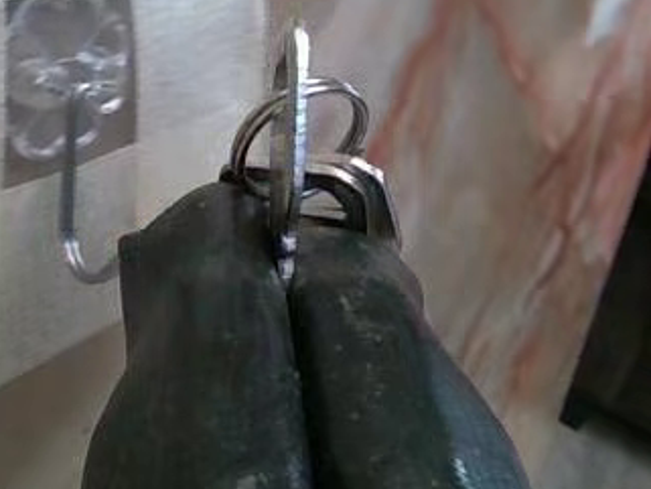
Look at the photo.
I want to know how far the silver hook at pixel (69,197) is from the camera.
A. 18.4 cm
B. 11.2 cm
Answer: B. 11.2 cm
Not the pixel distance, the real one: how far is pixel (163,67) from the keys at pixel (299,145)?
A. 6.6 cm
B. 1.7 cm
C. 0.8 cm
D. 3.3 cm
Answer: D. 3.3 cm
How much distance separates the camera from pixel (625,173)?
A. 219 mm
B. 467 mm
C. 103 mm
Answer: B. 467 mm
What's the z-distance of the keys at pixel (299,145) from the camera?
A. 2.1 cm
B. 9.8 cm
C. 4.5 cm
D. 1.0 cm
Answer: B. 9.8 cm
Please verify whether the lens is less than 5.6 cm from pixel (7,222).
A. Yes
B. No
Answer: B. No
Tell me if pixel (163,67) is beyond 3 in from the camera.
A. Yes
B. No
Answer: A. Yes
